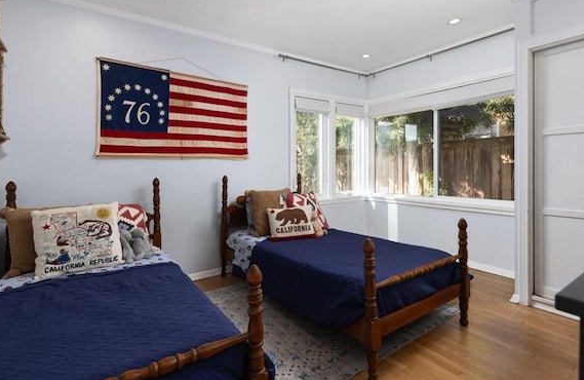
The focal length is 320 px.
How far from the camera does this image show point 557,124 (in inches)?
99.8

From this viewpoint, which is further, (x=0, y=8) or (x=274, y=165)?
(x=274, y=165)

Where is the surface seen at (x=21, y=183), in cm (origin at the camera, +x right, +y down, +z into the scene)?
(-211, -5, 253)

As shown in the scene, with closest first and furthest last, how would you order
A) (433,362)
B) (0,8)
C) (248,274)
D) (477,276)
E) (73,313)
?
(248,274) < (73,313) < (433,362) < (0,8) < (477,276)

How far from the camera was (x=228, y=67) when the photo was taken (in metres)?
3.50

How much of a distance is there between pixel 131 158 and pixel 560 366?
3525 millimetres

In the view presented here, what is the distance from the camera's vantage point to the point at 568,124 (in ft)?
8.15

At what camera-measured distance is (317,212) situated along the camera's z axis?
3385 mm

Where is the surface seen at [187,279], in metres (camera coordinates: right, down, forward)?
(-0.64, 0.55, 1.98)

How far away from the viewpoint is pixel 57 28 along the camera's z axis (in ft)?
8.64

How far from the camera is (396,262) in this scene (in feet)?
7.46

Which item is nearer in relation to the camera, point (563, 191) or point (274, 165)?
point (563, 191)

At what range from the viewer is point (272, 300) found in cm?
290

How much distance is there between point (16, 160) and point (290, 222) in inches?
89.0

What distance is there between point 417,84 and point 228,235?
295cm

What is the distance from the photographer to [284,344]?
86.5 inches

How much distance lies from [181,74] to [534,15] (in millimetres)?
3155

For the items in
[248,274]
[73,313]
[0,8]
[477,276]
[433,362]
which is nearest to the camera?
[248,274]

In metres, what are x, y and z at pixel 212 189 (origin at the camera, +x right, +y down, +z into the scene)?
(-0.85, -0.01, 3.46)

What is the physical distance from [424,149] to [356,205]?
1208 millimetres

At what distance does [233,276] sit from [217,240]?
0.43m

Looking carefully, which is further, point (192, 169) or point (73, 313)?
point (192, 169)

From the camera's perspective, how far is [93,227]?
2.18 metres
